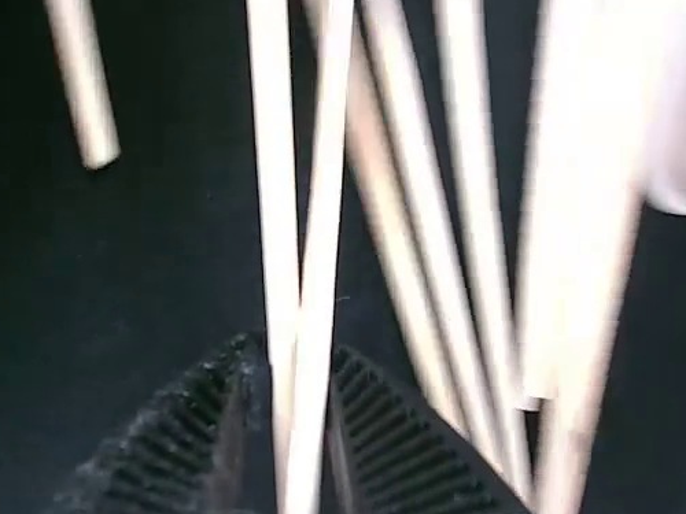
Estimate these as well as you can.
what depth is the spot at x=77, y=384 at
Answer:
about 15.6 cm
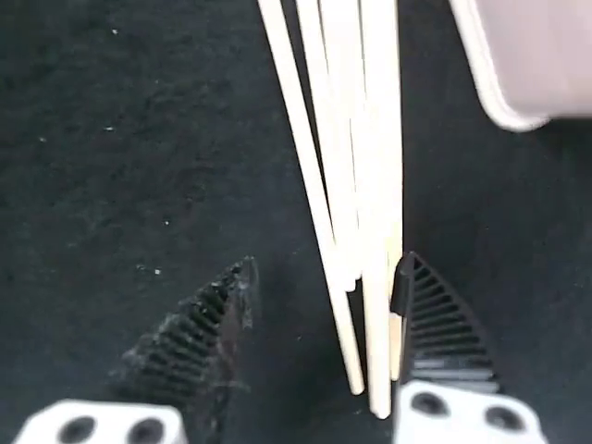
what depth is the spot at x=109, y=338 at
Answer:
about 13.8 cm
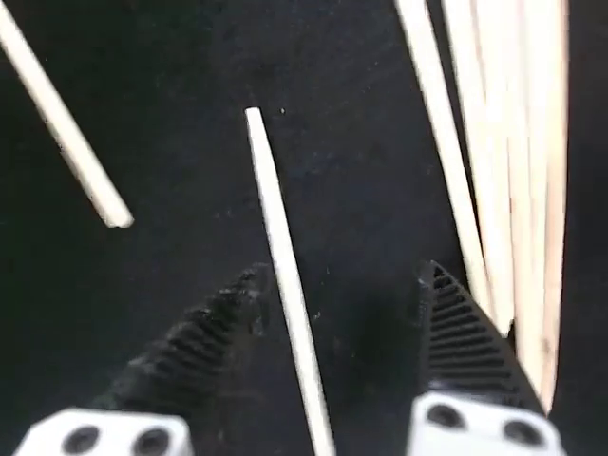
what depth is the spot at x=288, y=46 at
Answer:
about 13.1 cm
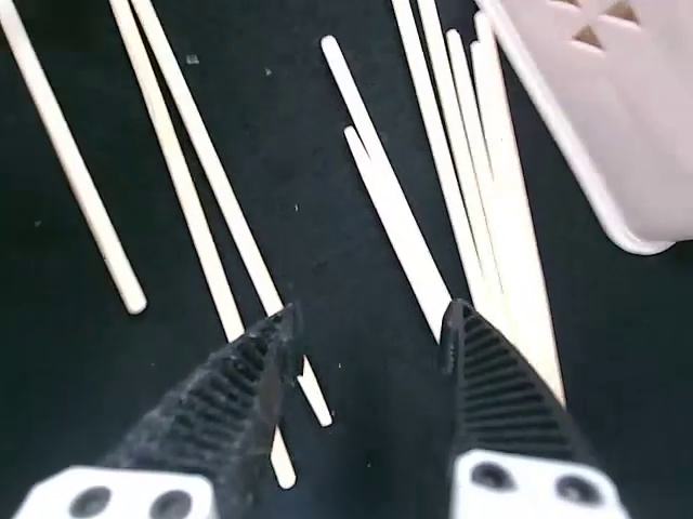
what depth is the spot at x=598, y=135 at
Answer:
about 18.6 cm
